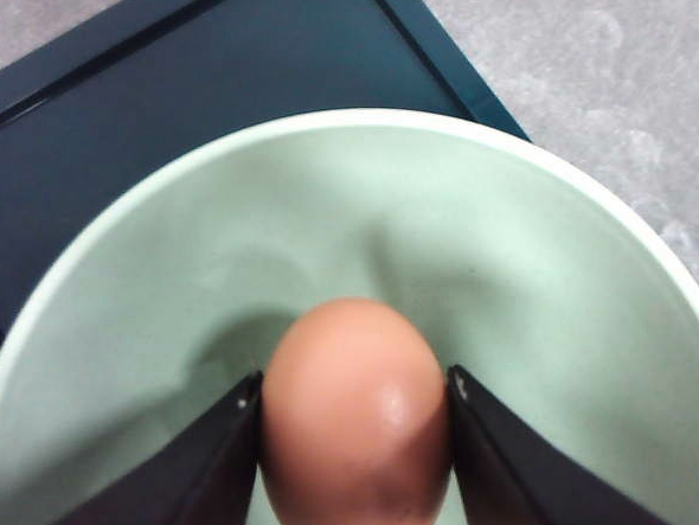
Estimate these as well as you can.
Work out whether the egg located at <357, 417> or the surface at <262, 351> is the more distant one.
surface at <262, 351>
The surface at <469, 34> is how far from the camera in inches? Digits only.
6.7
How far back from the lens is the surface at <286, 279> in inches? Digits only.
5.4
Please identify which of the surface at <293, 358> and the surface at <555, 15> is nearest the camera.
surface at <293, 358>
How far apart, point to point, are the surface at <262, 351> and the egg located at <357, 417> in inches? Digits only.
2.0
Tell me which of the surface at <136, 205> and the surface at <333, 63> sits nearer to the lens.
surface at <136, 205>
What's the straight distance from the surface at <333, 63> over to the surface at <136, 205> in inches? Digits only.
3.5
